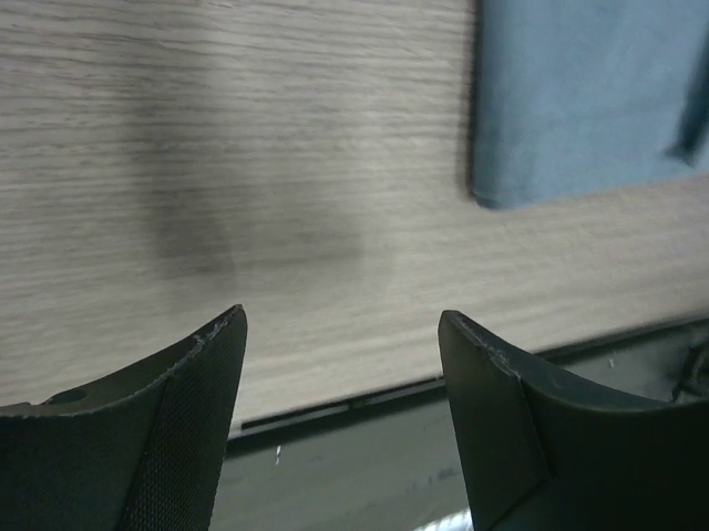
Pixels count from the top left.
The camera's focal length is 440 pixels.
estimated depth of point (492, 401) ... 3.8 in
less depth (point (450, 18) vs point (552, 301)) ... point (450, 18)
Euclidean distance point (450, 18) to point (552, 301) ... 6.1 in
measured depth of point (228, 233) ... 5.8 in
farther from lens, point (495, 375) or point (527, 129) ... point (527, 129)
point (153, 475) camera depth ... 3.1 in
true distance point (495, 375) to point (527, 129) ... 4.7 in
